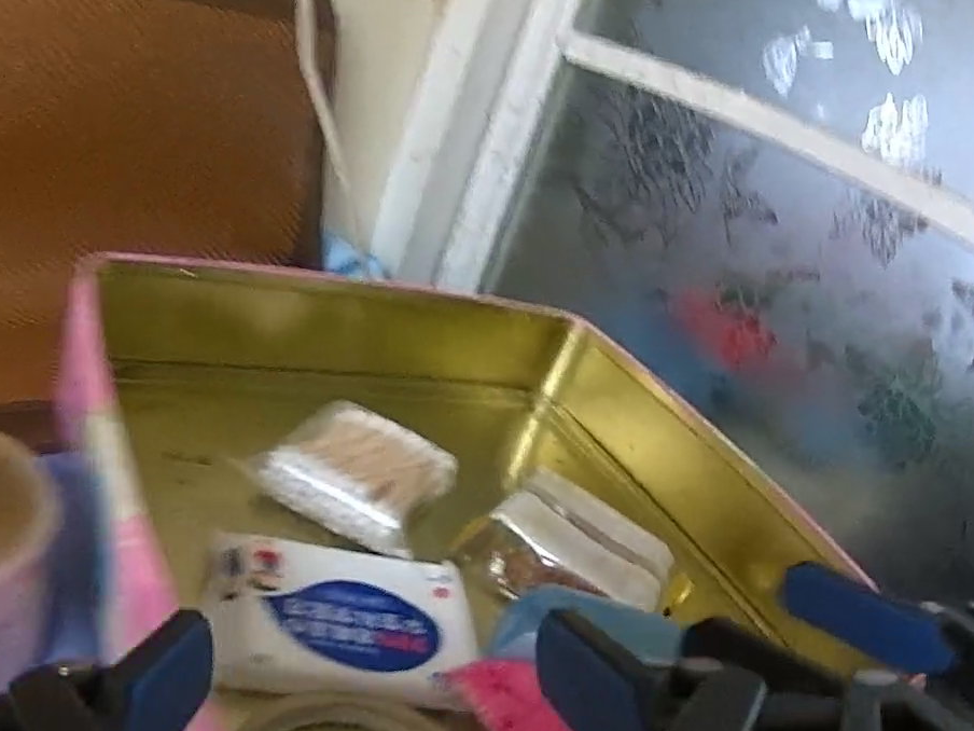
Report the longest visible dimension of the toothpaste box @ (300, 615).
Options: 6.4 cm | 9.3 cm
9.3 cm
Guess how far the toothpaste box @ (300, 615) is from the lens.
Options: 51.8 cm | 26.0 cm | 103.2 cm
26.0 cm
